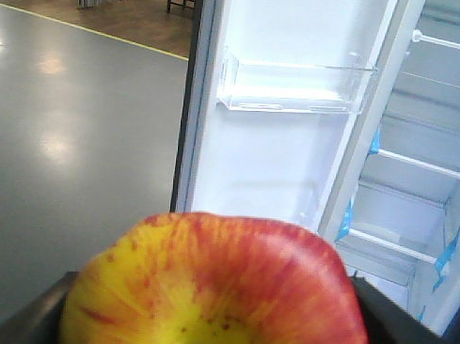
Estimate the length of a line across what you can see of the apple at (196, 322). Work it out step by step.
Actual size: about 5.9 cm
Opposite edges: (60, 322), (362, 322)
Apparent size = 362 - 60 = 302 px
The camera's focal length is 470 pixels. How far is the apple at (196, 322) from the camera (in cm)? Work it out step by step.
Distance = focal length * actual size / apparent size = 470 * 5.9 / 302 = 9.2 cm
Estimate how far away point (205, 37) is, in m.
0.796
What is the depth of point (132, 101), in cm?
345.6
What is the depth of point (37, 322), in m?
0.088
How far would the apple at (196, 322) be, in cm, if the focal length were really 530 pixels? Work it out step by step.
Distance = focal length * actual size / apparent size = 530 * 5.9 / 302 = 10.4 cm
